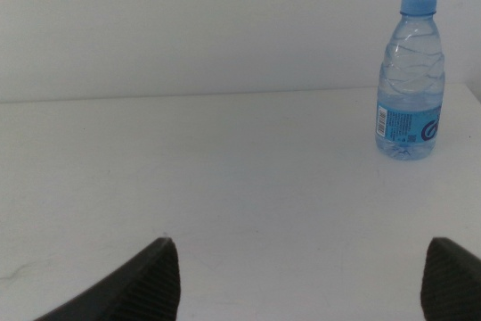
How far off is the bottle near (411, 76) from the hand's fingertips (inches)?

12.8 inches

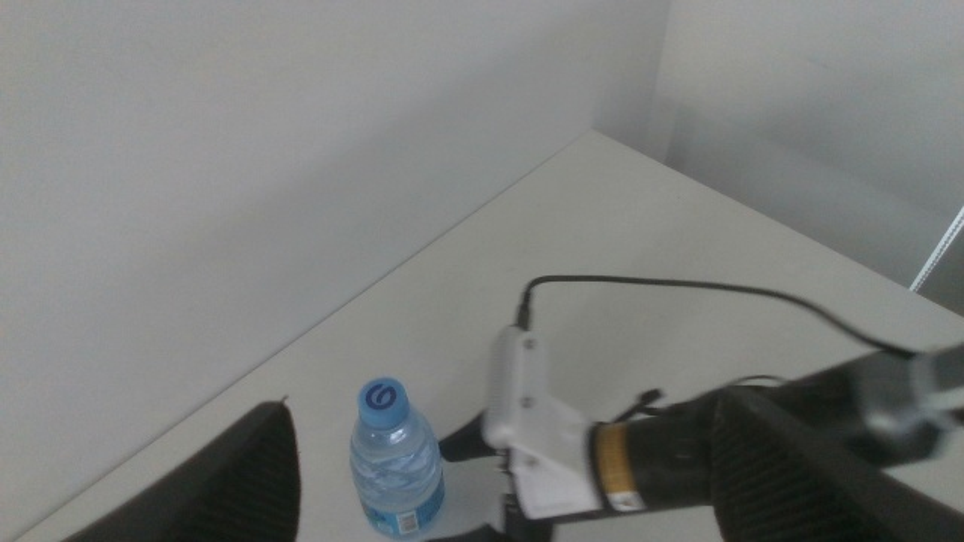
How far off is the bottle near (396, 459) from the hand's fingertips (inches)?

13.6 inches

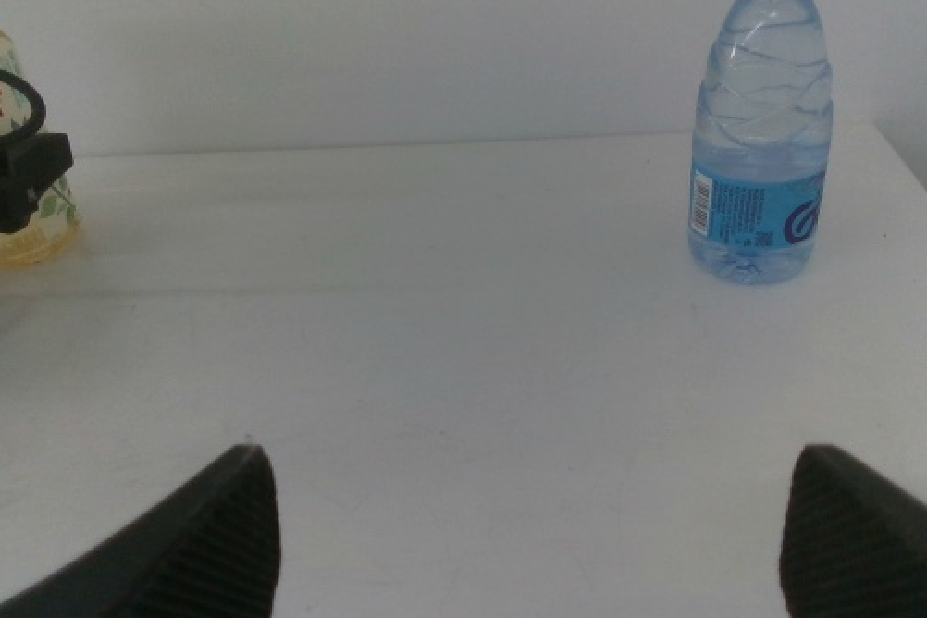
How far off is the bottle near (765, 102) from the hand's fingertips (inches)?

12.8 inches

